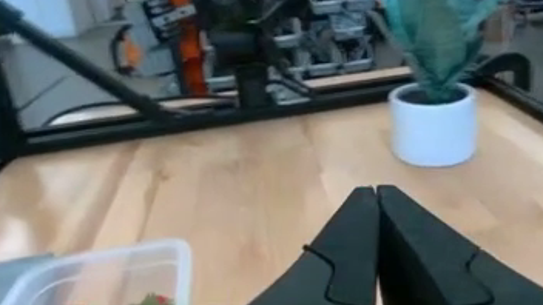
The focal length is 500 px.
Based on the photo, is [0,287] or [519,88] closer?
[0,287]

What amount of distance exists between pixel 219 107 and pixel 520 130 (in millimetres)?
422

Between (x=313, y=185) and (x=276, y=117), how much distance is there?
0.743ft

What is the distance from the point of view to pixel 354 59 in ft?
7.47

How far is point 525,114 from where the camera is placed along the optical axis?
62.2 centimetres

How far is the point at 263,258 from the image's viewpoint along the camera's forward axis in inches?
16.94

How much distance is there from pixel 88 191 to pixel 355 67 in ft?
5.98

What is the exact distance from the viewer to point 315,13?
216.6 centimetres

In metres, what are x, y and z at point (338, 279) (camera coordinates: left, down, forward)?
(-0.009, 0.016, 0.065)

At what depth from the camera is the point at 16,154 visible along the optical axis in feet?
2.40

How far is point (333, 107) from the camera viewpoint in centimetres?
73.9

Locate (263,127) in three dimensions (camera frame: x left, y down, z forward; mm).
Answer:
(10, -37, 715)

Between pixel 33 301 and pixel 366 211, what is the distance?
0.38 metres

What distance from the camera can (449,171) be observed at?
1.679ft

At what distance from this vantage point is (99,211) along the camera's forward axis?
551 millimetres

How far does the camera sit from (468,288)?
61mm

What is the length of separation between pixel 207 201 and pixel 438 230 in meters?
0.47

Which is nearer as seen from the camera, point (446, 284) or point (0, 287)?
point (446, 284)

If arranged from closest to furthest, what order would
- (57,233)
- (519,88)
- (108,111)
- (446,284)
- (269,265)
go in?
(446,284), (269,265), (57,233), (519,88), (108,111)

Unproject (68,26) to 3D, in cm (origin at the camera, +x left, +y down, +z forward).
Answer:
(192.6, -121.2, 492.8)

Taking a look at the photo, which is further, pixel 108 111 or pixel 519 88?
pixel 108 111

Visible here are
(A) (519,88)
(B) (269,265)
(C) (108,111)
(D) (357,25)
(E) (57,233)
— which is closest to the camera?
(B) (269,265)
